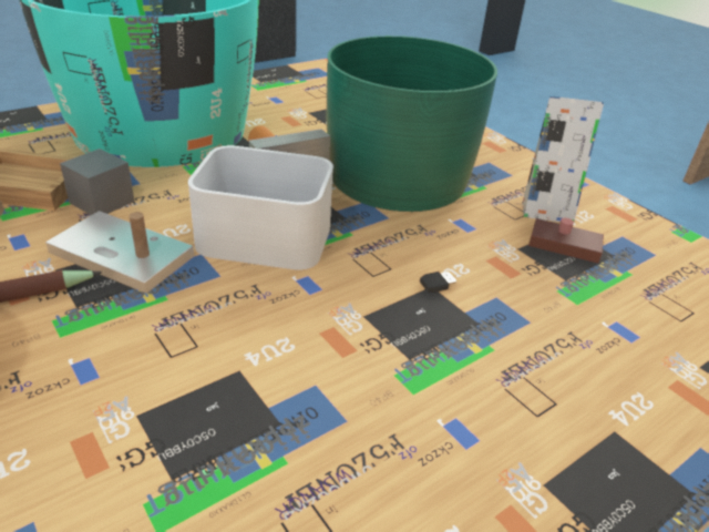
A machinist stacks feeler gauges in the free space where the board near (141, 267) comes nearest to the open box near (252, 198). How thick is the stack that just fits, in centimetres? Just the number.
0.5
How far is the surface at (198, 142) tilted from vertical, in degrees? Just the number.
10
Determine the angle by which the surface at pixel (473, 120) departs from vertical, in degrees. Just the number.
1
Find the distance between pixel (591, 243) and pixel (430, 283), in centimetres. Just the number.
17.7
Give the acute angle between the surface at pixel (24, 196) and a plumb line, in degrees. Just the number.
0
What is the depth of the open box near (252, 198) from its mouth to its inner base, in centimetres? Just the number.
6.4
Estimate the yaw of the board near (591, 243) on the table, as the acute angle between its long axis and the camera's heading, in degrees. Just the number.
72
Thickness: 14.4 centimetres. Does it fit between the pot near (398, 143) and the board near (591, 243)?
no
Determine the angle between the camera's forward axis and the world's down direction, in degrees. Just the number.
54
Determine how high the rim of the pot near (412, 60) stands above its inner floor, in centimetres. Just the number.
12.9
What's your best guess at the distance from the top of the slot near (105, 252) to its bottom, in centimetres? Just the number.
0.4
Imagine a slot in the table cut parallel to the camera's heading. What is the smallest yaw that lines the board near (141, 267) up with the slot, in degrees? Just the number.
66
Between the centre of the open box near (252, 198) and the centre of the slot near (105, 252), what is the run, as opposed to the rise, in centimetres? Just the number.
14.2
